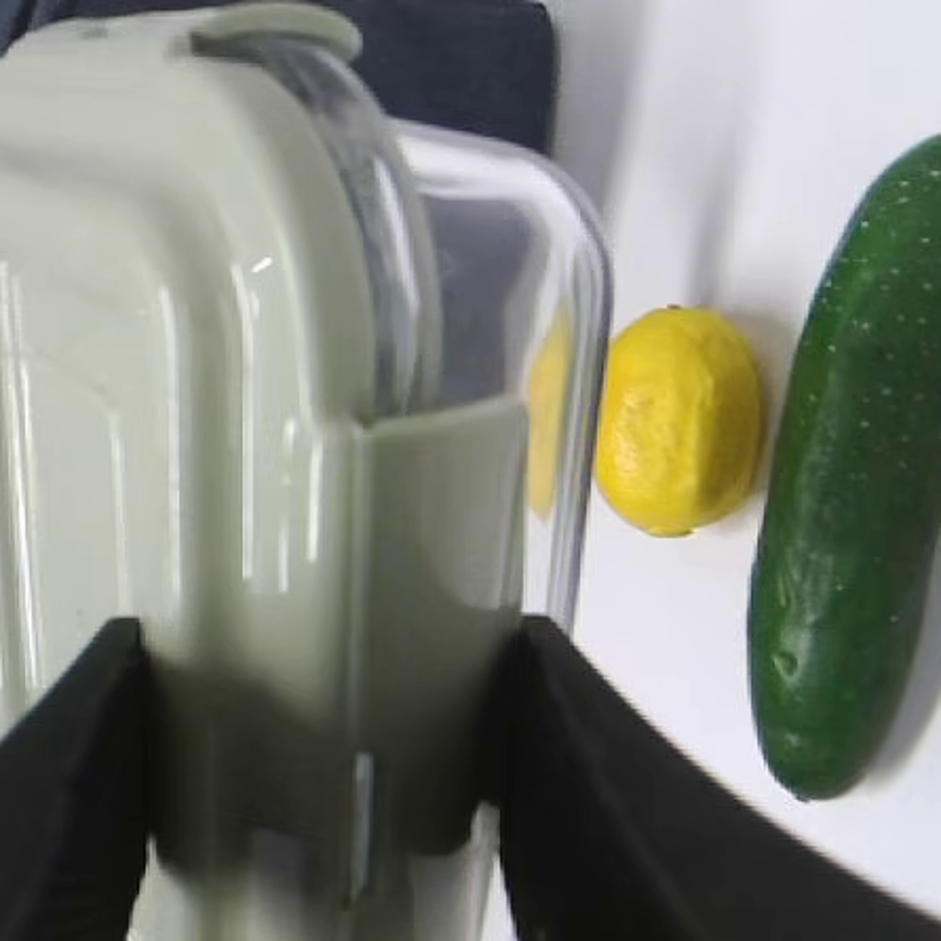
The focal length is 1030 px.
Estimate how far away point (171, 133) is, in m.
0.102
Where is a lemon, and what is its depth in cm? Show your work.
Position in the image: (678, 448)
Edges: (669, 534), (694, 309)
Apparent size = sqrt((694 - 669)^2 + (534 - 309)^2) = 226 px
Real size ≈ 6.6 cm
Distance from the camera = focal length * real size / apparent size = 1030 * 6.6 / 226 = 30.1 cm
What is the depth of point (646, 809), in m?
0.079
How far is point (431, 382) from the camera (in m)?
0.098
